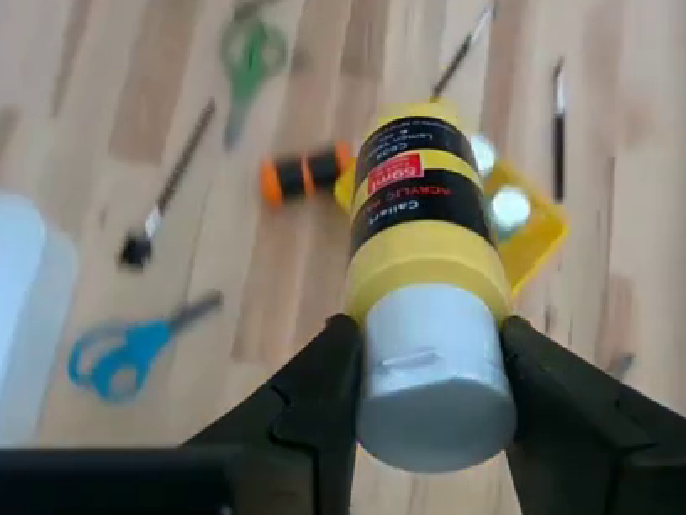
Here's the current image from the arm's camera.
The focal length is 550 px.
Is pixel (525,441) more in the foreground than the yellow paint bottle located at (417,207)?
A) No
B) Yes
B
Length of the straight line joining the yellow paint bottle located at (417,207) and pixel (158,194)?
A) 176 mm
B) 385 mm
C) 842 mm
B
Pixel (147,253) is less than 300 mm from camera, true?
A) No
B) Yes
A
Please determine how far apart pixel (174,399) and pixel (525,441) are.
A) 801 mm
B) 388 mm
B
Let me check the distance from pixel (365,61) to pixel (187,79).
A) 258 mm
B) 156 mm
B
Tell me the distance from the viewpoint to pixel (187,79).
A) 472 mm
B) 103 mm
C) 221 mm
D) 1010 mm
A
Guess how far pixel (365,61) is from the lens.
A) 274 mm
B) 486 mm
B
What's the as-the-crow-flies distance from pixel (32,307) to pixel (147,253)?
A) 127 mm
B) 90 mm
B
